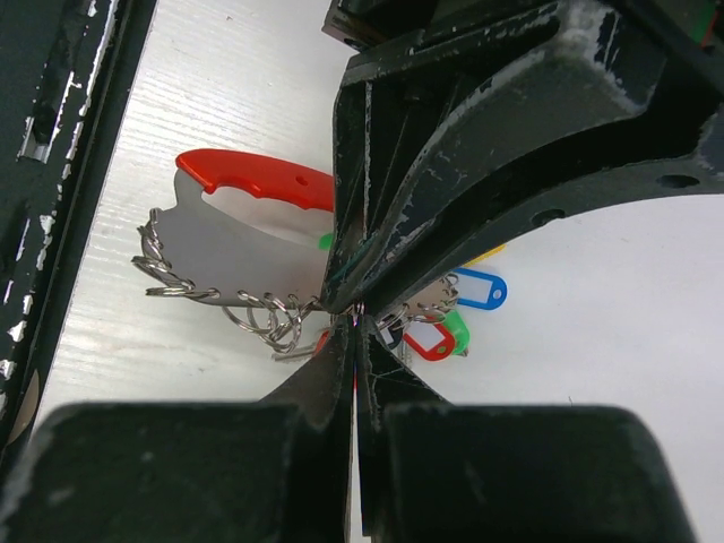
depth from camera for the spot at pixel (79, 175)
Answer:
7.9 inches.
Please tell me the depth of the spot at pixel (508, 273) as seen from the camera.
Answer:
11.1 inches.
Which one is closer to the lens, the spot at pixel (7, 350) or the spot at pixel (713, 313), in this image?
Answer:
The spot at pixel (7, 350).
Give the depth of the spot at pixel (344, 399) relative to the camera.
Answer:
3.1 inches.
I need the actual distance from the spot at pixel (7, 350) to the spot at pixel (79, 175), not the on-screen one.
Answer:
3.3 inches.
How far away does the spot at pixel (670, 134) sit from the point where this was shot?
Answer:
3.3 inches.
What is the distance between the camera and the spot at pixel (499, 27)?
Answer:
3.0 inches.
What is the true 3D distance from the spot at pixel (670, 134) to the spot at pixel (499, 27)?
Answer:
1.5 inches.
